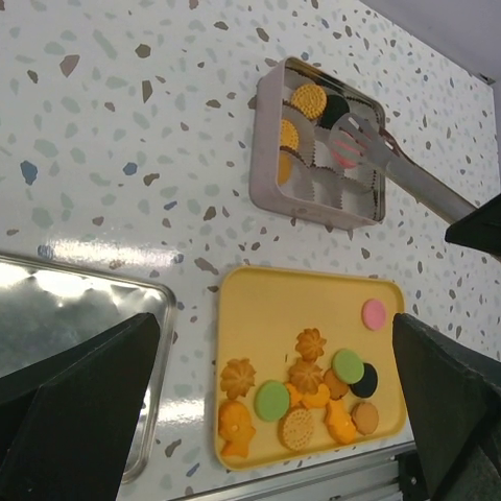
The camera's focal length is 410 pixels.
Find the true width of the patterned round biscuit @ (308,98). 0.045 metres.
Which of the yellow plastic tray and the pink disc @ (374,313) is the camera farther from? The pink disc.
